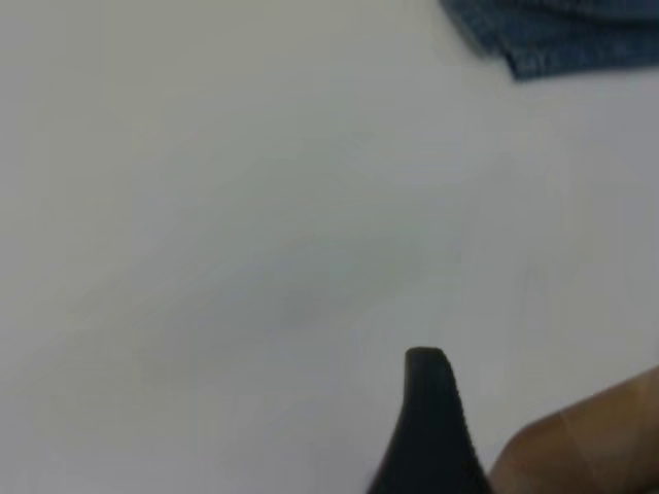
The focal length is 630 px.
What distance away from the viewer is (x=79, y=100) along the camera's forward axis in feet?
1.651

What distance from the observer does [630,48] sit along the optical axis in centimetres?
46.1

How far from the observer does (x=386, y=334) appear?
1.364 ft

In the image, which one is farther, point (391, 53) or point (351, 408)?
point (391, 53)

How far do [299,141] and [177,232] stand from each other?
112 mm

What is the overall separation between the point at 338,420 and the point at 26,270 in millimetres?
252

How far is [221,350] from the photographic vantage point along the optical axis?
0.425 metres

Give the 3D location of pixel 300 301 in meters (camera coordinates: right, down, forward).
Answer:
(-0.025, 0.032, 0.430)

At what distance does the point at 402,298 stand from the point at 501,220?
0.292 feet

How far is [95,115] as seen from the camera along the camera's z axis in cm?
49.7

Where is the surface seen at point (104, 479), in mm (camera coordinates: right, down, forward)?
(-148, 144, 405)

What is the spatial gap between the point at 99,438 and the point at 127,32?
320mm

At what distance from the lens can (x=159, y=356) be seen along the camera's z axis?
0.429 metres

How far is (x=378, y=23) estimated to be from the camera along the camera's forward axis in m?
0.497

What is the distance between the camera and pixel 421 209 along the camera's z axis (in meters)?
0.445

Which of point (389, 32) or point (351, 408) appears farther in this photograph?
point (389, 32)

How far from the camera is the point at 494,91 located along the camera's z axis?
18.44 inches

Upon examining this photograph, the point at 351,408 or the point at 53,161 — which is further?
the point at 53,161

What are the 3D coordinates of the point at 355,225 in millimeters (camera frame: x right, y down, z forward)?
(14, -20, 445)

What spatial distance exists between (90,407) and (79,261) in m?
0.105

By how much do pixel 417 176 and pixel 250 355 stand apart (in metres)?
0.172
